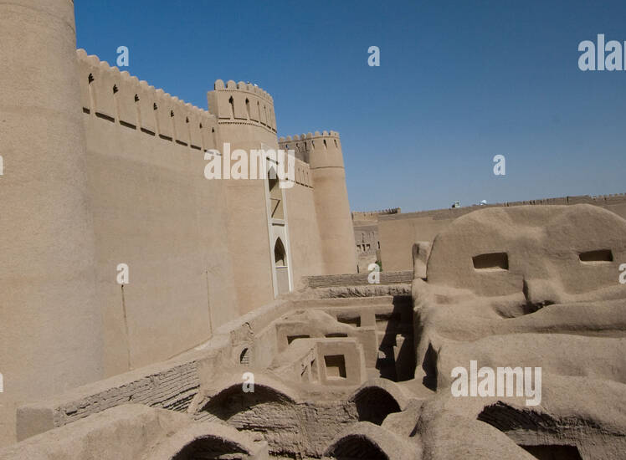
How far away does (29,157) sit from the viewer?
7.24 m

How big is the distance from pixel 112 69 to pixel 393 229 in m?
9.23

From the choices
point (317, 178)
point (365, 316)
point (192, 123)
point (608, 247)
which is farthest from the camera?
point (317, 178)

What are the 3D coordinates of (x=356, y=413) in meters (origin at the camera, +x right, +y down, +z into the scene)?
(0.49, 2.17, 7.30)

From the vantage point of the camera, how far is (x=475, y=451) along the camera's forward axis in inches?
166

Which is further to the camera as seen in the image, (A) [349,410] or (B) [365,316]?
(B) [365,316]

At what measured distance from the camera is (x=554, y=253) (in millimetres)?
9147

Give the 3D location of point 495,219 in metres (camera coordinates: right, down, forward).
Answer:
(2.81, -0.17, 9.76)

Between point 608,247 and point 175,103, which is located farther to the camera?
point 175,103

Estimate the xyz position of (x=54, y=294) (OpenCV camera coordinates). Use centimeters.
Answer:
(-323, 82, 726)

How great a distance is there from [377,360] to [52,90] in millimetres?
8253

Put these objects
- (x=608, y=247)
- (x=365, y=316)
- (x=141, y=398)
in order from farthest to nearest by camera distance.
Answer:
(x=365, y=316) → (x=608, y=247) → (x=141, y=398)

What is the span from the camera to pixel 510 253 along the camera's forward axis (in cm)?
948

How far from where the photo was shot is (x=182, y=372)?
7.79 m

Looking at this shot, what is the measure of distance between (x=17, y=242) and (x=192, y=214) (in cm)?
807

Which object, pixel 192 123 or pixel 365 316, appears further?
pixel 192 123

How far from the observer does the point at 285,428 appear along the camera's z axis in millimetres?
7600

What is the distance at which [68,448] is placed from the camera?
14.8 feet

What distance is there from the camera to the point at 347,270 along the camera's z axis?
27401mm

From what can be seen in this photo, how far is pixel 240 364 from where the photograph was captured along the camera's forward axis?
9818mm

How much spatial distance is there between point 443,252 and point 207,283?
742 cm

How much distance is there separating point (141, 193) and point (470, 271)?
6673 mm

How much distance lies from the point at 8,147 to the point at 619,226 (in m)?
8.20
